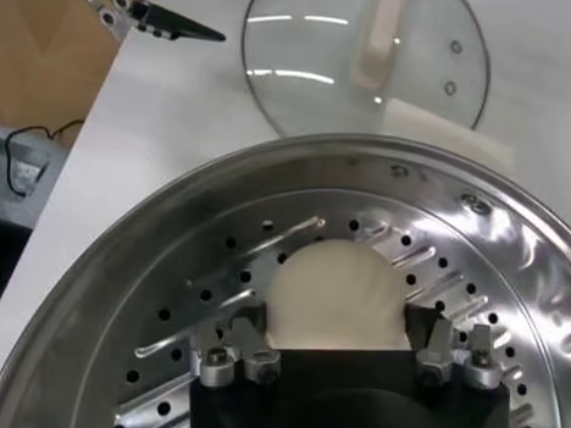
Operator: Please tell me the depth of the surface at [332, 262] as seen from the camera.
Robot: 0.229m.
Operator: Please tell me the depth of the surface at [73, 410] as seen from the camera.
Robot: 0.207m.
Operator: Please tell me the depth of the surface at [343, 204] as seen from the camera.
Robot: 0.249m.
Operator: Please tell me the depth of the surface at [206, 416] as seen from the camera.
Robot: 0.133m.
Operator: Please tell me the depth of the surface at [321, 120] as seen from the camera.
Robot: 0.424m.
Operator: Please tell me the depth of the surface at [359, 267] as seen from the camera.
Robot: 0.227m.
